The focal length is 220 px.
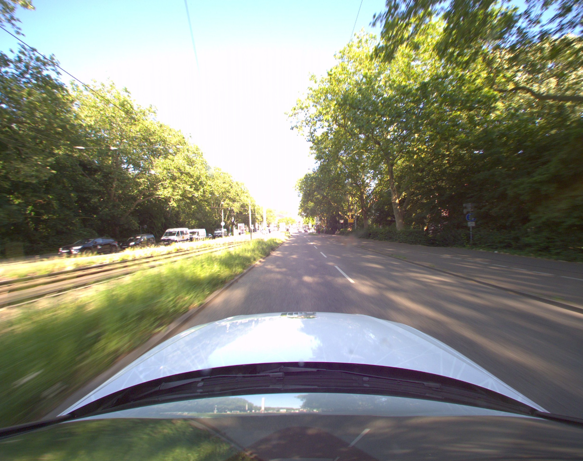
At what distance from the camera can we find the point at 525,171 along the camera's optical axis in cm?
1108

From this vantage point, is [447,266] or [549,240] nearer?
[447,266]

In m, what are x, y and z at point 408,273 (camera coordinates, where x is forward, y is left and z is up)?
(7.64, -3.96, -1.53)

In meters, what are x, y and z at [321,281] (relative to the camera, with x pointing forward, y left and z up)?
(6.35, -0.74, -1.51)

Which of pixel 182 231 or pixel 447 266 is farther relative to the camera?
pixel 182 231

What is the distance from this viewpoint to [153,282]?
403cm

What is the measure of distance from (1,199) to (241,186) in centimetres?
5990

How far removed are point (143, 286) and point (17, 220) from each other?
22473 mm

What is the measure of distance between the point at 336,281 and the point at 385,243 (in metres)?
15.7

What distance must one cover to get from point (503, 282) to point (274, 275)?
6479 mm

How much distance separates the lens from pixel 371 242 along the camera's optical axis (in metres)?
22.1

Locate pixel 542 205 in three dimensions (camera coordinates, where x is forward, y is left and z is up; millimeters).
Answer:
(9638, -10907, 1026)

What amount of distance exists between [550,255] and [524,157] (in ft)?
17.1

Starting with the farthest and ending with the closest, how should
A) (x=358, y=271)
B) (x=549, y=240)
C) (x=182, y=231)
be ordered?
(x=182, y=231) → (x=549, y=240) → (x=358, y=271)

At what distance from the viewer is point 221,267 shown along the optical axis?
6.79 m

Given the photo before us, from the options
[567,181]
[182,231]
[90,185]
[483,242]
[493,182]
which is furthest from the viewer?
[182,231]

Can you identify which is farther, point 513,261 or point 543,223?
point 543,223

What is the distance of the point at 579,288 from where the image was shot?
4977 millimetres

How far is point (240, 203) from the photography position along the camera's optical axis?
227 ft

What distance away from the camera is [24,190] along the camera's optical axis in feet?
63.2

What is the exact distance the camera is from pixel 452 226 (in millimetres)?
17095

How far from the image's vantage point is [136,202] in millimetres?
30880

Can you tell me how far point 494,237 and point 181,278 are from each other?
53.0 feet
